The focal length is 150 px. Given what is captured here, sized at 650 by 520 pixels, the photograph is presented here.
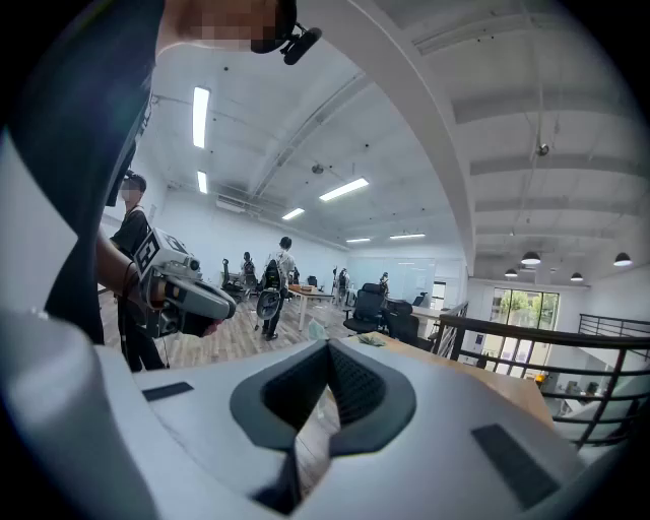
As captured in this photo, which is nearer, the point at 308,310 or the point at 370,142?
the point at 370,142

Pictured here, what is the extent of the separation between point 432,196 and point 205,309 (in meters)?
5.073

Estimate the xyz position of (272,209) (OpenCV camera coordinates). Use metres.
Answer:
(-2.030, -1.904, 5.244)

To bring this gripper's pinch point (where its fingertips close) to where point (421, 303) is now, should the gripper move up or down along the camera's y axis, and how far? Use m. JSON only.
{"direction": "down", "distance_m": 1.479}

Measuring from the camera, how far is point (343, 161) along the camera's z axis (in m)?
3.143

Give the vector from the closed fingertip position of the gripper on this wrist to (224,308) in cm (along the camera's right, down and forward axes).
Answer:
(-12.7, 0.7, 6.6)

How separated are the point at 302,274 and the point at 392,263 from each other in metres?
3.684

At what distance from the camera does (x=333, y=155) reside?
298.0 centimetres

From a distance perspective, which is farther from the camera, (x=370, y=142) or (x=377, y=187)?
(x=377, y=187)

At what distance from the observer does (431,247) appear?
519.2 cm

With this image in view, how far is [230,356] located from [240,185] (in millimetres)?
4692

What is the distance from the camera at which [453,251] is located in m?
4.626

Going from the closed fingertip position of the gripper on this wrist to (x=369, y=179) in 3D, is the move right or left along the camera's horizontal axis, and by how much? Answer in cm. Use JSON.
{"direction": "right", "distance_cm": 106.4}

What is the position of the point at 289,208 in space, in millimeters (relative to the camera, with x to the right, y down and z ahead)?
(-1471, -2041, 5601)

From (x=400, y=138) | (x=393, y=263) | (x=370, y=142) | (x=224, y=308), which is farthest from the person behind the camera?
(x=393, y=263)

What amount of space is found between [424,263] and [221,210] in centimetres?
747.8

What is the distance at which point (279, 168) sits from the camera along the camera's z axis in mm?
3269

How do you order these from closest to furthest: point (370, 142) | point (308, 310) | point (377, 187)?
point (370, 142)
point (377, 187)
point (308, 310)

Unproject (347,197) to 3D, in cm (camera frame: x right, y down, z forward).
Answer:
(62.3, -205.1, 463.9)

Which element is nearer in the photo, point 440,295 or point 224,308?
point 224,308

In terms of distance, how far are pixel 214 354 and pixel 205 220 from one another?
443.1 cm

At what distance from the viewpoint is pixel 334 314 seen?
463.3 centimetres

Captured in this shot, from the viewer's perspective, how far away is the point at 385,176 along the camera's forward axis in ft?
11.105

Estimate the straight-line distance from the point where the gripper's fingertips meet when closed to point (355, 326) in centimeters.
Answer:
258.2

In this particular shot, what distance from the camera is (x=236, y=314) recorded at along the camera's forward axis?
9.813 feet

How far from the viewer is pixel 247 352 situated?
5.745ft

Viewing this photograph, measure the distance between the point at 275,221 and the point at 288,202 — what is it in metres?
0.861
